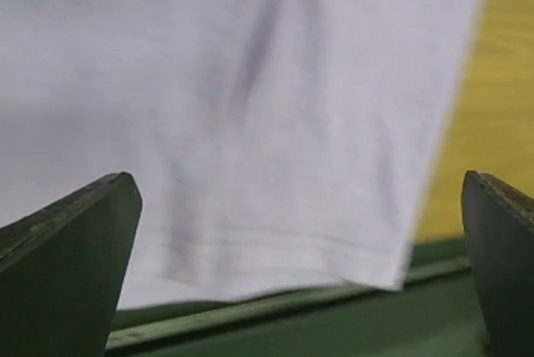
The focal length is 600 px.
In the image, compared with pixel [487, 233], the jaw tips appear higher.
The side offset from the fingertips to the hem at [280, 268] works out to 1.5 centimetres left.
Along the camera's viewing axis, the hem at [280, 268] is 29.9 centimetres out.
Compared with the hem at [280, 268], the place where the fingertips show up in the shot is higher.
